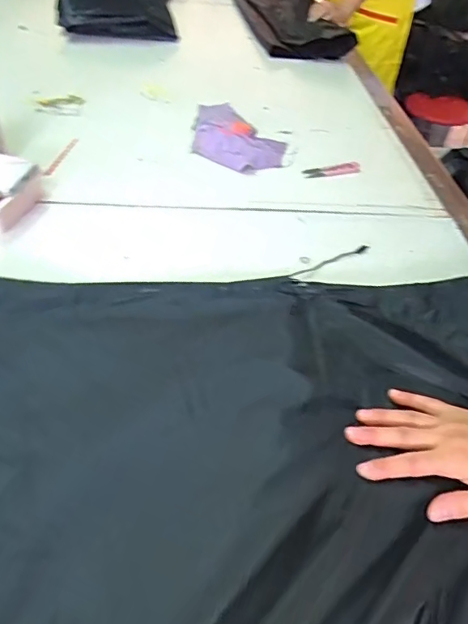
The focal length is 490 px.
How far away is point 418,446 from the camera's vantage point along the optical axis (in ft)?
1.415

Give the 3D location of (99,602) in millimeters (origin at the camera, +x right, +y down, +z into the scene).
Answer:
(-89, 191, 343)

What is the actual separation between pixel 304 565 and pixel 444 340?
0.897 ft

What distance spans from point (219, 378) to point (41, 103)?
680 mm

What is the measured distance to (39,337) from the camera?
19.87 inches

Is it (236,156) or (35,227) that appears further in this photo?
(236,156)

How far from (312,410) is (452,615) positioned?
0.181 metres

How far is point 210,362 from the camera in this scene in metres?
0.490

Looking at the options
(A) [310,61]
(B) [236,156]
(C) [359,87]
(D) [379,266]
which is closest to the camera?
(D) [379,266]

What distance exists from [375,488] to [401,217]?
427mm

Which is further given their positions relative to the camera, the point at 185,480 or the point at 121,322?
the point at 121,322

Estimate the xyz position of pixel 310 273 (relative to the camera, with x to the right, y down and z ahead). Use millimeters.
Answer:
(95, -48, 603)

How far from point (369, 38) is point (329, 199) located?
127.4cm

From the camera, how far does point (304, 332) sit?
1.735ft

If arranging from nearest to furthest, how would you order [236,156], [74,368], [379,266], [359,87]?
[74,368], [379,266], [236,156], [359,87]

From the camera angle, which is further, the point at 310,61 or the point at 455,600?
the point at 310,61

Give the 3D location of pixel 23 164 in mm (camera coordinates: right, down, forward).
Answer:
(-281, -198, 658)

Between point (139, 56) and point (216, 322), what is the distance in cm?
87.2

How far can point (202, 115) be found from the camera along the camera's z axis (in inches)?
33.99

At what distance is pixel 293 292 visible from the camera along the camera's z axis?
0.566 meters

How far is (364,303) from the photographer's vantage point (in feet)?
1.825

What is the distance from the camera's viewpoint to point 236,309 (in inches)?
21.23

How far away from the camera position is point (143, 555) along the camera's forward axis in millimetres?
367
